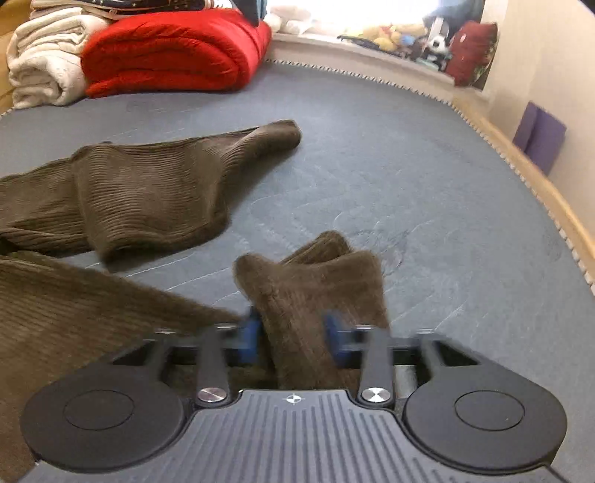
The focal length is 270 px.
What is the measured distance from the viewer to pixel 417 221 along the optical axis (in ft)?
1.169

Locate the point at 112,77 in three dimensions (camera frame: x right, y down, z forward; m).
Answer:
(-0.612, -0.580, 0.671)

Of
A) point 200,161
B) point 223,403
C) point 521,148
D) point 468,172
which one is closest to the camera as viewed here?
point 223,403

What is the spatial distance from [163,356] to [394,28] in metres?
1.630

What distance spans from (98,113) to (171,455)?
0.867m

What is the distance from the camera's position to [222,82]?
68.4 centimetres

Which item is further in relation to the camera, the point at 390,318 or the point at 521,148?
the point at 521,148

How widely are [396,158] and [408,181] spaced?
8.3 centimetres

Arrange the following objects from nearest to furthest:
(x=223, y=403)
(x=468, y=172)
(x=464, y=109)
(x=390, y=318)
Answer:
(x=223, y=403) < (x=390, y=318) < (x=468, y=172) < (x=464, y=109)

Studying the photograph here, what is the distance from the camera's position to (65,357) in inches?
5.76

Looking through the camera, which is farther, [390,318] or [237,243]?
[237,243]

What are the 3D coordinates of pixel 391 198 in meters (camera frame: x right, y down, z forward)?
(0.143, -0.072, 0.389)

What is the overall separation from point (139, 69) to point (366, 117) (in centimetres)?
71.8

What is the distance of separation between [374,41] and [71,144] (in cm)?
138.0

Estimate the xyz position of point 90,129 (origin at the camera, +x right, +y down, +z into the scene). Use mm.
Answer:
(-494, -289, 506)

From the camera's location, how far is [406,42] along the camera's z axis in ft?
3.488

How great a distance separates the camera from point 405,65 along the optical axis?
1042 millimetres

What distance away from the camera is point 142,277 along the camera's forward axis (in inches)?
9.69

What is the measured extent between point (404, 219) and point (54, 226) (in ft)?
1.550

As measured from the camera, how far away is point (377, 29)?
1081 mm

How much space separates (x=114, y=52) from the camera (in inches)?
23.02

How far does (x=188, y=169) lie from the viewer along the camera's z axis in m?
0.357

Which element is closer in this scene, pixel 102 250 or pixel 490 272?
pixel 102 250
